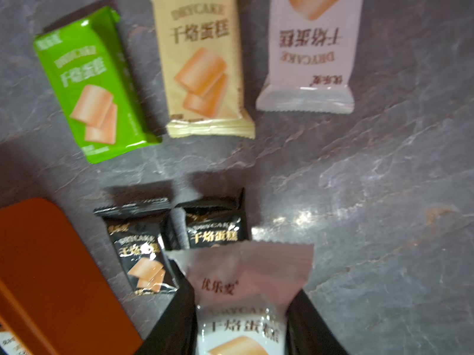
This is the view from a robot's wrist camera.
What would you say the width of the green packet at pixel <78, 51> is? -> The green packet at pixel <78, 51> is approximately 45 mm in width.
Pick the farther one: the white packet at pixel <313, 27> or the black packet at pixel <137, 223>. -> When the white packet at pixel <313, 27> and the black packet at pixel <137, 223> are compared by camera distance, the farther is the black packet.
